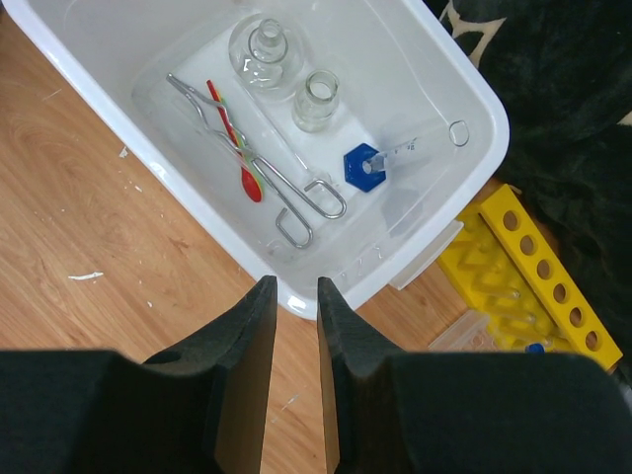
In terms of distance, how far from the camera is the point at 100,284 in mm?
405

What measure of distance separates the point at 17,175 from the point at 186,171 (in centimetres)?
17.0

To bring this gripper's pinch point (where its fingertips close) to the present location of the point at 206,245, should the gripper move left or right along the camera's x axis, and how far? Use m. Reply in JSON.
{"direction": "left", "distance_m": 0.111}

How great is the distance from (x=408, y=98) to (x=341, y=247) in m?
0.167

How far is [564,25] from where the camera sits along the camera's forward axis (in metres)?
0.302

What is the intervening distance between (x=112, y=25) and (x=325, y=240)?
29.1cm

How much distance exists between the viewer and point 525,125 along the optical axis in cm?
36.0

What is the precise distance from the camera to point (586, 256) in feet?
1.382

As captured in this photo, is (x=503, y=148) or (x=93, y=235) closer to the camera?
(x=503, y=148)

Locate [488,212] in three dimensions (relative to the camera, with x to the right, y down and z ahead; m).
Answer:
(0.178, -0.022, 0.389)

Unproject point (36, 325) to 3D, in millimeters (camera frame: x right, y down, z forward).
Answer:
(-286, 94, 392)

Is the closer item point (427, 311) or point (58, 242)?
point (58, 242)

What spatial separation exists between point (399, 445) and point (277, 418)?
439 mm

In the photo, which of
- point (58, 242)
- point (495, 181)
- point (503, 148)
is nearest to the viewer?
point (503, 148)

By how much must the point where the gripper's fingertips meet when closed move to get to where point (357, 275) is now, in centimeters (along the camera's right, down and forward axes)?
(4.0, 1.1, 14.3)

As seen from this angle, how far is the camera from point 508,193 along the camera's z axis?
1.295 ft

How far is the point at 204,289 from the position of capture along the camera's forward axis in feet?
1.391

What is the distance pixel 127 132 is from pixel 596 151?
1.203 feet

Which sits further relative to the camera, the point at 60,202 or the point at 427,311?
the point at 427,311

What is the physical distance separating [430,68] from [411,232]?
0.454ft

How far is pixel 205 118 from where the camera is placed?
0.432m

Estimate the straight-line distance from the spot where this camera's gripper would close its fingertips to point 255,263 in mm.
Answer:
114

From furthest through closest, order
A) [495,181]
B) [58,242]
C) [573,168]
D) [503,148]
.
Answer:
[495,181], [58,242], [573,168], [503,148]

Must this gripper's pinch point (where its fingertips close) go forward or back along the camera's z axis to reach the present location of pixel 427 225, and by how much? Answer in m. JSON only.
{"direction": "forward", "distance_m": 0.132}

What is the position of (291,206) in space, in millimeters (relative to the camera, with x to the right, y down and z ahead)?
(-24, -32, 443)

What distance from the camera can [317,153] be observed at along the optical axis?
451 millimetres

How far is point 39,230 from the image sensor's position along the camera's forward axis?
15.59 inches
